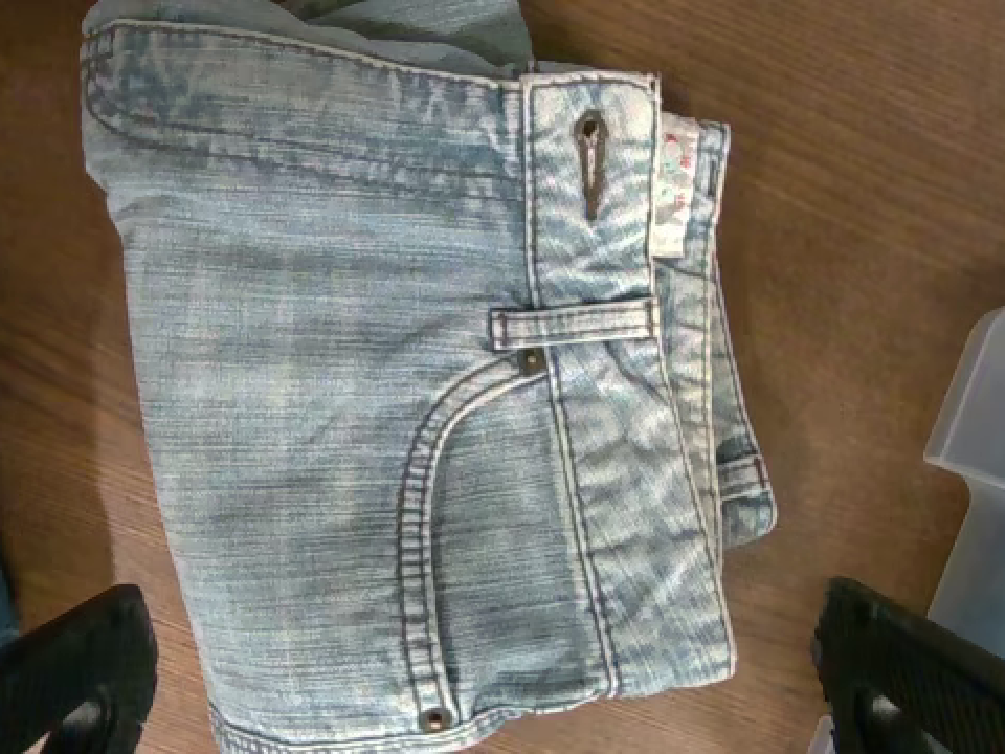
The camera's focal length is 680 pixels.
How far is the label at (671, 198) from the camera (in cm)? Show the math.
Real span: about 4.5 cm
Opposite edges: (665, 255), (681, 118)
Span in the image = sqrt((681 - 665)^2 + (255 - 118)^2) = 138 px
Depth = focal length * real span / span in the image = 680 * 4.5 / 138 = 22.2 cm
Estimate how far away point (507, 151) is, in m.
0.200
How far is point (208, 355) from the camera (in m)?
0.202
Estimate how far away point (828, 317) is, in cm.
25.3
